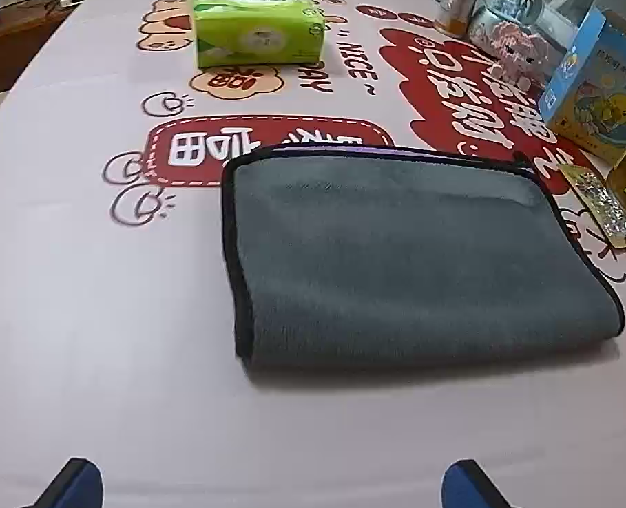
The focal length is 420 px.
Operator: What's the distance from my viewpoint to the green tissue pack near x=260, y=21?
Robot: Somewhere near 15 in.
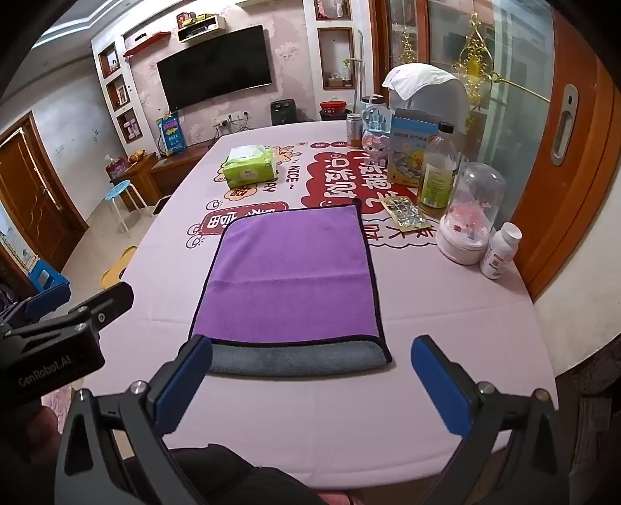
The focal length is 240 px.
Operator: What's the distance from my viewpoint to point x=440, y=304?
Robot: Somewhere near 13 in.
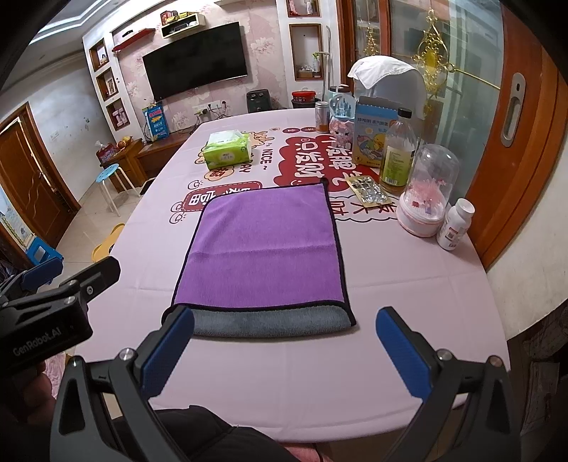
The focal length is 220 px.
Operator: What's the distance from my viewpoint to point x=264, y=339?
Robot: Somewhere near 12 in.
